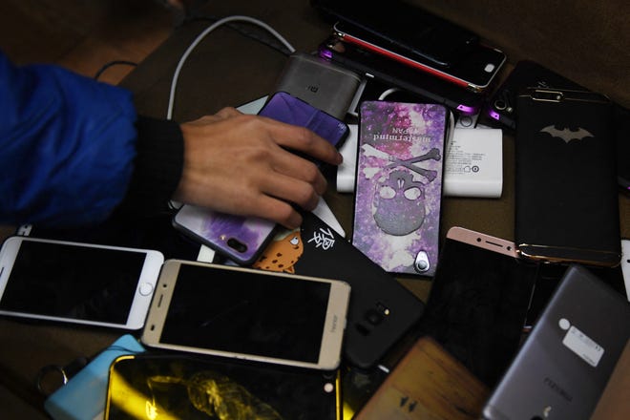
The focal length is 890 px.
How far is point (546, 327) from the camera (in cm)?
64.9
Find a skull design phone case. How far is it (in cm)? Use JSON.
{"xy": [400, 185], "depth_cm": 74.2}
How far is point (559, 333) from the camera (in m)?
0.650
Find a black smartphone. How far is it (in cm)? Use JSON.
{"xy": [566, 178], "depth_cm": 73.0}
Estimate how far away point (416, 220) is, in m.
0.730
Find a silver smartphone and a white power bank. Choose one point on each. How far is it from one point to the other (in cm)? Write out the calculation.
Silver smartphone: at (248, 315), depth: about 69.7 cm
White power bank: at (459, 162), depth: about 75.4 cm
Offset in the image plane: about 21.3 cm
Depth offset = 75.4 - 69.7 = 5.7 cm
Total distance = sqrt(offset in the image plane^2 + depth offset^2) = sqrt(21.3^2 + 5.7^2) = 22.0 cm
